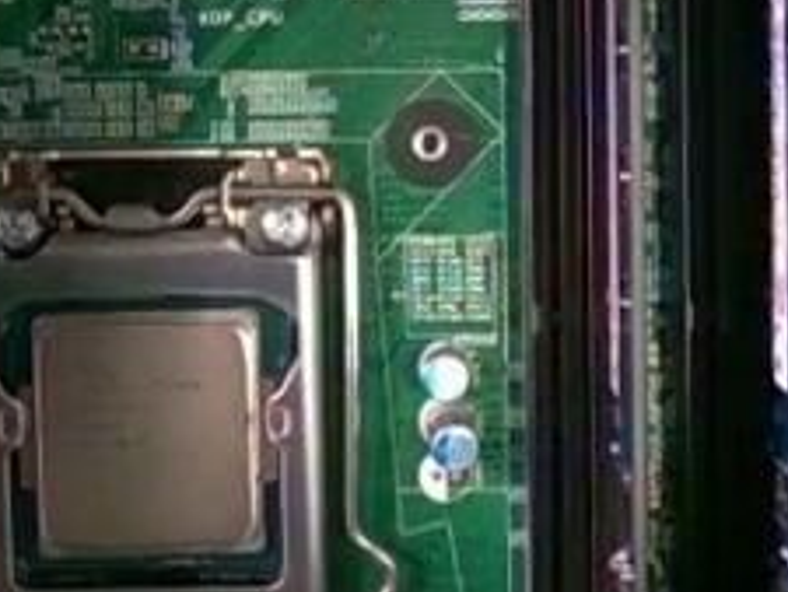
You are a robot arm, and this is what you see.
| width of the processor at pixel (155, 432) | 30mm |
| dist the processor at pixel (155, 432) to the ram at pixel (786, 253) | 85mm |
